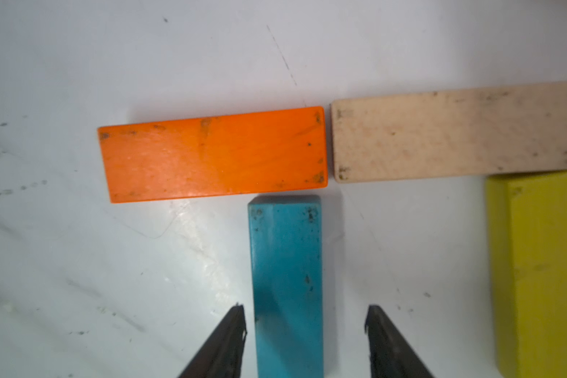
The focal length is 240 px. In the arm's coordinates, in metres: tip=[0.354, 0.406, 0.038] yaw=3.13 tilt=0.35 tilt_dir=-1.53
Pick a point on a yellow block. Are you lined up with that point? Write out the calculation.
Yellow block: pixel (543, 276)
Where the gripper would land: (305, 318)
Gap right in the picture ~ 0.093 m
Gap up in the picture ~ 0.017 m
Picture right, in the arm's axes = (cos(yaw), sin(yaw)) = (cos(3.13), sin(3.13)) = (-1.000, 0.012)
Picture up, in the arm's axes = (-sin(yaw), cos(yaw)) = (-0.012, -1.000)
Move = gap right * picture right + gap up * picture up = 0.093 * (-1.000, 0.012) + 0.017 * (-0.012, -1.000) = (-0.093, -0.016) m
Target = tip + move = (0.354, 0.406) + (-0.093, -0.016) = (0.261, 0.390) m
Distance to move = sqrt((-0.093)**2 + (-0.016)**2) = 0.094 m
Lined up (within 0.02 m)? 0.094 >= 0.02, so no
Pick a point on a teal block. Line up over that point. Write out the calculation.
Teal block: pixel (287, 276)
Where the gripper would land: (305, 318)
Gap right in the picture ~ -0.007 m
Gap up in the picture ~ 0.017 m
Picture right, in the arm's axes = (cos(yaw), sin(yaw)) = (cos(3.13), sin(3.13)) = (-1.000, 0.012)
Picture up, in the arm's axes = (-sin(yaw), cos(yaw)) = (-0.012, -1.000)
Move = gap right * picture right + gap up * picture up = -0.007 * (-1.000, 0.012) + 0.017 * (-0.012, -1.000) = (0.007, -0.017) m
Target = tip + move = (0.354, 0.406) + (0.007, -0.017) = (0.361, 0.389) m
Distance to move = sqrt(0.007**2 + (-0.017)**2) = 0.018 m
Lined up before the move (within 0.02 m)? 0.018 < 0.02, so yes
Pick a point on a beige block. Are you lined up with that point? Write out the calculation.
Beige block: pixel (457, 130)
Where the gripper would land: (305, 318)
Gap right in the picture ~ 0.052 m
Gap up in the picture ~ 0.070 m
Picture right, in the arm's axes = (cos(yaw), sin(yaw)) = (cos(3.13), sin(3.13)) = (-1.000, 0.012)
Picture up, in the arm's axes = (-sin(yaw), cos(yaw)) = (-0.012, -1.000)
Move = gap right * picture right + gap up * picture up = 0.052 * (-1.000, 0.012) + 0.070 * (-0.012, -1.000) = (-0.053, -0.069) m
Target = tip + move = (0.354, 0.406) + (-0.053, -0.069) = (0.301, 0.337) m
Distance to move = sqrt((-0.053)**2 + (-0.069)**2) = 0.087 m
Lined up (within 0.02 m)? 0.087 >= 0.02, so no
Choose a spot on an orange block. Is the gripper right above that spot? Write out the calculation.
Orange block: pixel (214, 154)
Where the gripper would land: (305, 318)
Gap right in the picture ~ -0.034 m
Gap up in the picture ~ 0.061 m
Picture right, in the arm's axes = (cos(yaw), sin(yaw)) = (cos(3.13), sin(3.13)) = (-1.000, 0.012)
Picture up, in the arm's axes = (-sin(yaw), cos(yaw)) = (-0.012, -1.000)
Move = gap right * picture right + gap up * picture up = -0.034 * (-1.000, 0.012) + 0.061 * (-0.012, -1.000) = (0.033, -0.061) m
Target = tip + move = (0.354, 0.406) + (0.033, -0.061) = (0.387, 0.345) m
Distance to move = sqrt(0.033**2 + (-0.061)**2) = 0.069 m
Lined up (within 0.02 m)? 0.069 >= 0.02, so no
